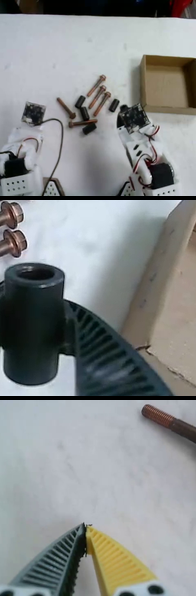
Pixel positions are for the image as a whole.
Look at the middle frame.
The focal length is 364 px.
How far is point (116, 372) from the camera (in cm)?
9.3
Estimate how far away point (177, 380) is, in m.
0.194
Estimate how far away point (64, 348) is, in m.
0.128
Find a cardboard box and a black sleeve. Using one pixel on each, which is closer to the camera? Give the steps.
Cardboard box: pixel (171, 261), depth ≈ 24.3 cm
Black sleeve: pixel (33, 334), depth ≈ 12.2 cm
Compare the depths: 12.2 < 24.3
Closer: black sleeve
